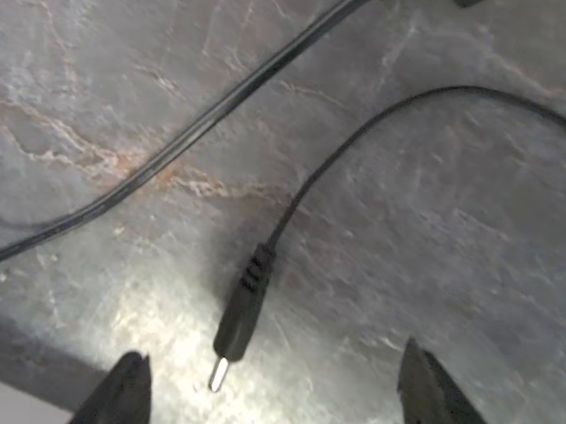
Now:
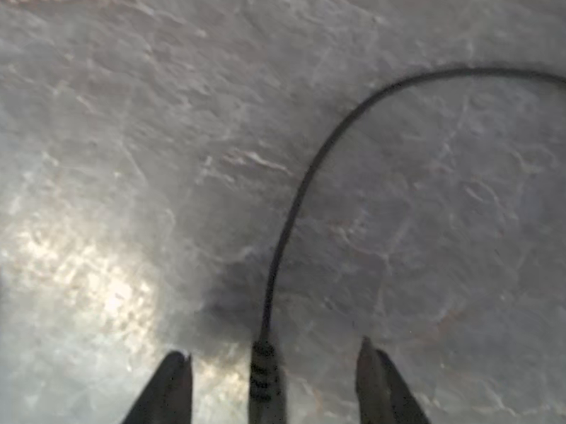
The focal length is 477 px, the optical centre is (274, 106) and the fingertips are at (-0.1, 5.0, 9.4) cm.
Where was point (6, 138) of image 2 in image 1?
[180, 302]
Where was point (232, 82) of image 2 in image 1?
[371, 276]
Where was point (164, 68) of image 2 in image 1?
[315, 260]
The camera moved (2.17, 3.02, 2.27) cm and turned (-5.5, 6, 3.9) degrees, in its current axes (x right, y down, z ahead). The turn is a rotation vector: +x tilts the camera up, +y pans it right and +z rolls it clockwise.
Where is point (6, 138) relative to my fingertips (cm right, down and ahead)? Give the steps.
Match in image 1: (180, 302)
Lens distortion: small
Corrected for the turn = (180, 302) rotated by (5.5, -6, -3.9) degrees = (143, 262)
Shift in x = 143 − 6 = 137 px
Pixels from centre = 143 − 274 = -131 px
Depth = (focal length × move right − pixels from centre × move ahead) / shift = (477 × 2.17 − (-131) × 2.27) / 137 = (1035.09 − (-297.37)) / 137 = 1332.46 / 137 = 9.7 cm
Right of the camera = (x − centre x) × depth / focal length = (6 − 274) × 9.7 / 477 = -5.4 cm
Down from the camera = (y − centre y) × depth / focal length = (138 − 106) × 9.7 / 477 = 0.7 cm
From the fingertips = (right, down, depth) − fingertips = (-5.4, 0.7, 9.7) − (-0.1, 5.0, 9.4) = (-5.3, -4.3, 0.3) cm
Between the fingers? no
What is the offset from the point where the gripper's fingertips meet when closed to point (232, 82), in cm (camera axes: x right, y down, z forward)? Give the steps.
Match in image 1: (371, 276)
Lens distortion: small, but non-square pixels can throw off triangulation
Depth by eye ≈ 9.6 cm
Right of the camera = (x − centre x) × depth / focal length = (232 − 274) × 9.6 / 477 = -0.8 cm
Down from the camera = (y − centre y) × depth / focal length = (82 − 106) × 9.6 / 477 = -0.5 cm
From the fingertips = (right, down, depth) − fingertips = (-0.8, -0.5, 9.6) − (-0.1, 5.0, 9.4) = (-0.7, -5.5, 0.2) cm
Between the fingers? no
